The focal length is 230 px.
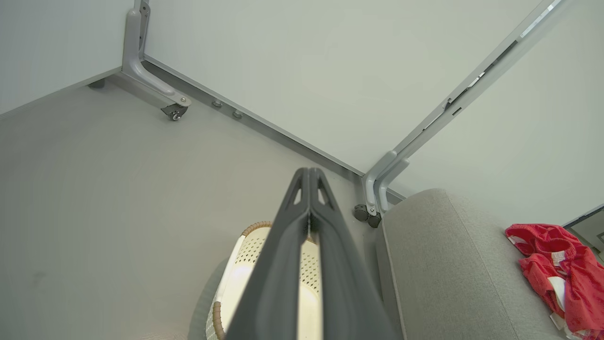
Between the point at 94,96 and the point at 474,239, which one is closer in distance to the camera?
the point at 474,239

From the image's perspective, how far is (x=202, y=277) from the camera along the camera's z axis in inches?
19.10

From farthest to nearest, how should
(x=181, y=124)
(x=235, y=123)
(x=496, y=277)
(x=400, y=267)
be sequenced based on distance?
1. (x=235, y=123)
2. (x=181, y=124)
3. (x=400, y=267)
4. (x=496, y=277)

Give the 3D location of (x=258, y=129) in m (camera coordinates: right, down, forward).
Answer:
(-0.179, -0.137, 0.939)

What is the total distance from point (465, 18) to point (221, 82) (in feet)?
2.492

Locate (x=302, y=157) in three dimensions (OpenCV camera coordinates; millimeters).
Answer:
(-1, -24, 960)

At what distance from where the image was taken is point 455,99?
769 millimetres

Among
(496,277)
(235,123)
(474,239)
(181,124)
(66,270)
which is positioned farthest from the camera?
(235,123)

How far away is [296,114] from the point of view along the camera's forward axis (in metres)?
0.842

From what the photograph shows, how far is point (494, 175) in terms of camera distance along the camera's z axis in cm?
92.8

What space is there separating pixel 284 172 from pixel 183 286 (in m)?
0.474

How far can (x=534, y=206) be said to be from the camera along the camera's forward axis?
3.309 feet

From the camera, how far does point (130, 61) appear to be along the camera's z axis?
632 mm

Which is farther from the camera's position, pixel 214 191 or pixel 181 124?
pixel 181 124

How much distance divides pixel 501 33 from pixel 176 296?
105.2cm

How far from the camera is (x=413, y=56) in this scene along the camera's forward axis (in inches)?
27.39

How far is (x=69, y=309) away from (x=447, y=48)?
1048 mm

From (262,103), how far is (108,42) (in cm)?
44.7

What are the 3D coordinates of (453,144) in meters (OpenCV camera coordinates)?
(0.564, -0.070, 0.859)

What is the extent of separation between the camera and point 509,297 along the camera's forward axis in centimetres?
41.3

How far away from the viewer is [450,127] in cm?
82.2

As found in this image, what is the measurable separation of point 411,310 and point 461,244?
18.8 centimetres

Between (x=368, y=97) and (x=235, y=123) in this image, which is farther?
(x=235, y=123)
